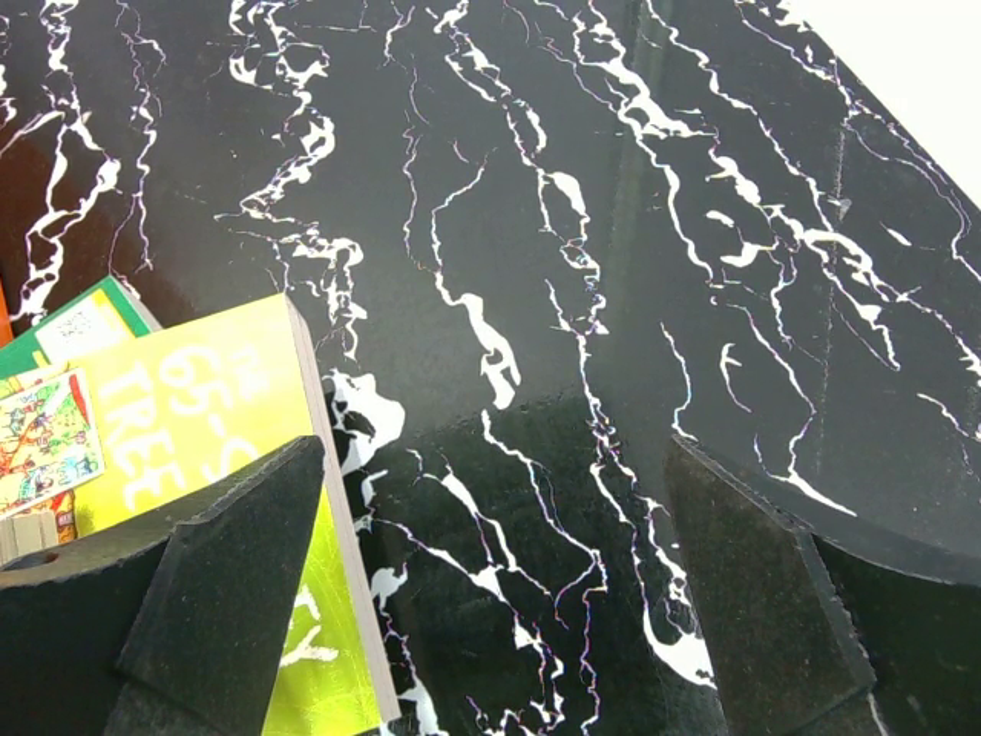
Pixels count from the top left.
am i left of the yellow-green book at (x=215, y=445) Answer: no
